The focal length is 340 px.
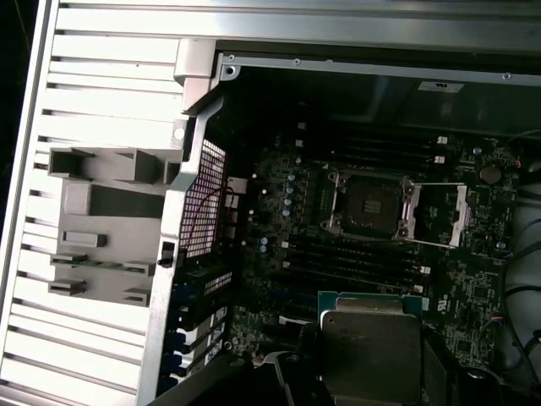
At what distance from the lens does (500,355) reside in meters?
0.34

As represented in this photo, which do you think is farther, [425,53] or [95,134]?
[95,134]

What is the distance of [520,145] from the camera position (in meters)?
0.34

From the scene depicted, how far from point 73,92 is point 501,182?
54.1 cm

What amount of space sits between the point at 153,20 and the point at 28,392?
1.745 feet

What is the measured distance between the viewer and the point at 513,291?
338mm

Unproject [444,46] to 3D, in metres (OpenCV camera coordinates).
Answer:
(0.194, -0.179, 0.367)

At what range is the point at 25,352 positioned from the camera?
460 mm

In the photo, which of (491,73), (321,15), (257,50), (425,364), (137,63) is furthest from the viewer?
(137,63)

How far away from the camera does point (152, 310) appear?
0.25 m

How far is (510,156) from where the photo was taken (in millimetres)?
337

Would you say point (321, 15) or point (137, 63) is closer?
point (321, 15)

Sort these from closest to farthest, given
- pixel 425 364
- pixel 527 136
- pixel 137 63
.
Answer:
pixel 425 364, pixel 527 136, pixel 137 63

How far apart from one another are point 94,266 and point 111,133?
0.18m

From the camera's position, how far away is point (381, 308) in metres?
0.13

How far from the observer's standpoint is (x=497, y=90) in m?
0.24

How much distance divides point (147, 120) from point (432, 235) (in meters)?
0.37

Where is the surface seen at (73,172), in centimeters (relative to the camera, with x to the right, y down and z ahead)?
(-25.9, -4.8, 44.2)

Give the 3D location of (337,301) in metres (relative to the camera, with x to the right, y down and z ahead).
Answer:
(0.028, 0.037, 0.134)

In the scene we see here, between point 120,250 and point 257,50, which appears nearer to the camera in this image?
point 257,50

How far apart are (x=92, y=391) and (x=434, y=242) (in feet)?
1.52

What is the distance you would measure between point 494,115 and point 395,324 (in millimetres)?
260

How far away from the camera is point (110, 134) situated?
1.469ft
